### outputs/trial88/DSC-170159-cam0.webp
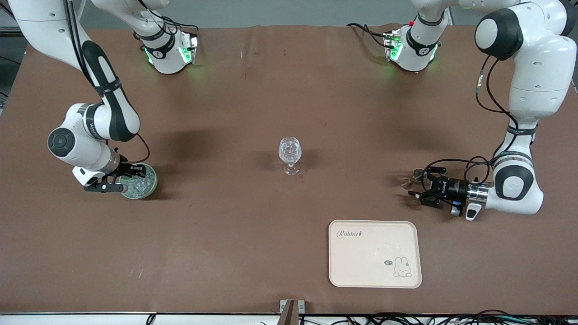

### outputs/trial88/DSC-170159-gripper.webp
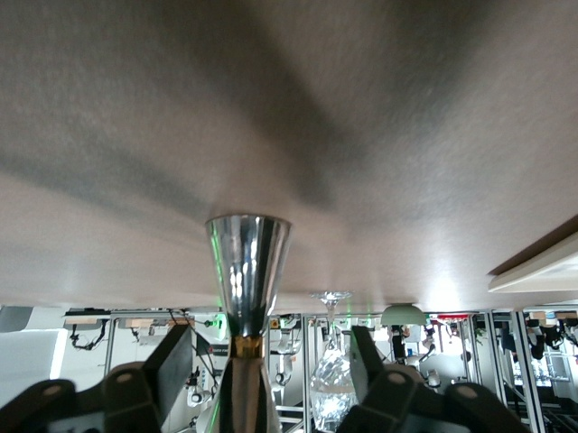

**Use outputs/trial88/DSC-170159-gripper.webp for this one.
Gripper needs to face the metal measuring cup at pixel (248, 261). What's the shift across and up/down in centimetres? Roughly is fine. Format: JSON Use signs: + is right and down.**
{"right_cm": -1, "down_cm": -5}

